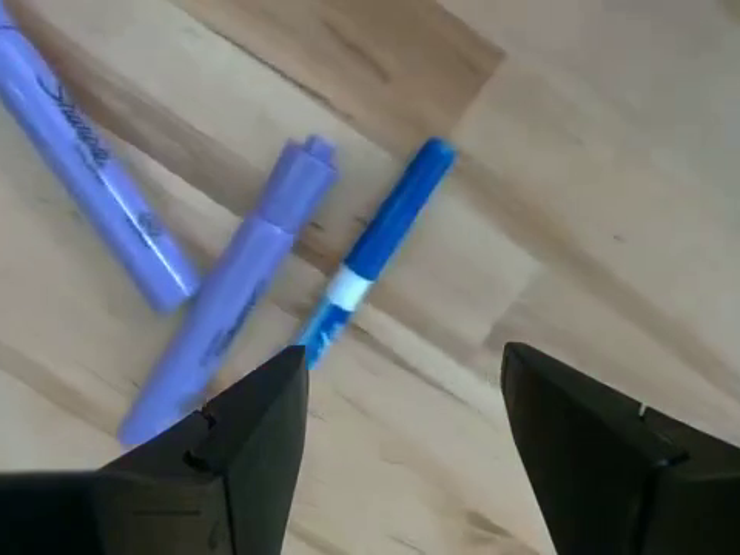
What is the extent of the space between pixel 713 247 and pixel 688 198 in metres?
0.018

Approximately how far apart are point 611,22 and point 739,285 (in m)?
0.093

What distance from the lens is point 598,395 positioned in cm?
7.9

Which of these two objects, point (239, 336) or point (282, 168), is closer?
point (282, 168)

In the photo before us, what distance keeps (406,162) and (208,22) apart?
0.075 m

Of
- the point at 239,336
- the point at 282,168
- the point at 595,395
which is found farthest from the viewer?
the point at 239,336

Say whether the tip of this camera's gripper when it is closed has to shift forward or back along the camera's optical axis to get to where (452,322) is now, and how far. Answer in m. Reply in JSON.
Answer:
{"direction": "forward", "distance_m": 0.060}

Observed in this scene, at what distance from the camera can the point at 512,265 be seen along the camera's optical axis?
0.538 feet

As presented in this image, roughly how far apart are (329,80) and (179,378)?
0.351 ft

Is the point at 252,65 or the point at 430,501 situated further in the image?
the point at 430,501

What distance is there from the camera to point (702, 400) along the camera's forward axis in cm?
17.1

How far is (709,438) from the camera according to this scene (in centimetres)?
6.5

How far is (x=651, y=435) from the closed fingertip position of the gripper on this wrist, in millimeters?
52

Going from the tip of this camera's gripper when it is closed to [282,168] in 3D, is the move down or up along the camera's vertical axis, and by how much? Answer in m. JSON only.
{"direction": "up", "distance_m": 0.051}

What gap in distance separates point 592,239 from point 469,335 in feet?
0.165

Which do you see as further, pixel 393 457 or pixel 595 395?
pixel 393 457

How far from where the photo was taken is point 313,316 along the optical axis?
0.169 meters

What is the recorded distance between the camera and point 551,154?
0.155 m

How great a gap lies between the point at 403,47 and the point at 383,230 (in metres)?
0.056

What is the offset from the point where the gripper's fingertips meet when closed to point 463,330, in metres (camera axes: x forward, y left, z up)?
(0.061, -0.022, 0.000)

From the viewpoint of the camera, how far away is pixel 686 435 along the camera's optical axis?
6.6 cm

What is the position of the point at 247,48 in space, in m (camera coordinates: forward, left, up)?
(0.153, 0.038, 0.071)

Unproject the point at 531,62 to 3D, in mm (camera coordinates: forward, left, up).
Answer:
(150, -49, 65)

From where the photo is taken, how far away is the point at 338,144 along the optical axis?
158mm

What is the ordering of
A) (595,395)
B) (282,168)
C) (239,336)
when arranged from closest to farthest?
1. (595,395)
2. (282,168)
3. (239,336)

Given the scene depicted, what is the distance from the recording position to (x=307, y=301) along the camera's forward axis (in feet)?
0.560

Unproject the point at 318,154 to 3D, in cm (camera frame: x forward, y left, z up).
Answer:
(14.8, 1.5, 3.6)
